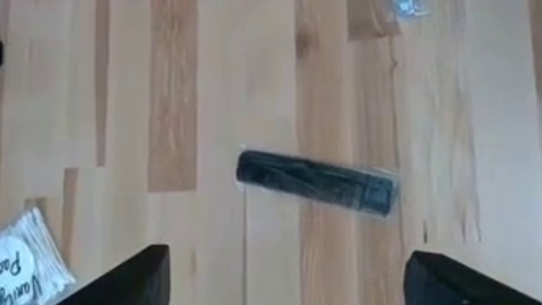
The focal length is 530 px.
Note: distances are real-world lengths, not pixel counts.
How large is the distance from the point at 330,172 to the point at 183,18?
0.194m

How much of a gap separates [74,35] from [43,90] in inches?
2.43

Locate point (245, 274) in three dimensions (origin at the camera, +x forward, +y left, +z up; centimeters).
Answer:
(42.2, 2.1, -9.9)

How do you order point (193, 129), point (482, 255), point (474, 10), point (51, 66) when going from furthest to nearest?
point (51, 66) > point (193, 129) > point (474, 10) > point (482, 255)

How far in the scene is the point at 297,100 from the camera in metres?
0.437

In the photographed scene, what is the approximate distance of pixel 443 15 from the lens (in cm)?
42.1

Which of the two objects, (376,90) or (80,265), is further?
(80,265)

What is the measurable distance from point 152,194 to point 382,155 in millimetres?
196

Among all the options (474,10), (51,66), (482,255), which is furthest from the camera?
(51,66)

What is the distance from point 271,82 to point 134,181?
0.485 feet

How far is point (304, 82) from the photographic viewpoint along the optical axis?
0.439 meters

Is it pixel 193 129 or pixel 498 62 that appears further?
pixel 193 129

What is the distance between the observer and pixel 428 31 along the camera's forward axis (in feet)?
1.382

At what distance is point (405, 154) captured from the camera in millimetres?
409

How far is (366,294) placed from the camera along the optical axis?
1.299 feet

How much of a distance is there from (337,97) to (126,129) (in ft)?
0.621

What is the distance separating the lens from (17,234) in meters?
0.458

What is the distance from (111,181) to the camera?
1.532 ft

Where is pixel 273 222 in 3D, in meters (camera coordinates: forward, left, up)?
(0.424, -0.001, -0.057)

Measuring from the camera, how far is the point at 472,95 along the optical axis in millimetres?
404

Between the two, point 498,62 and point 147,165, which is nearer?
point 498,62

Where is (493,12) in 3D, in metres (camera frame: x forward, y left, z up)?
(0.412, -0.166, 0.105)
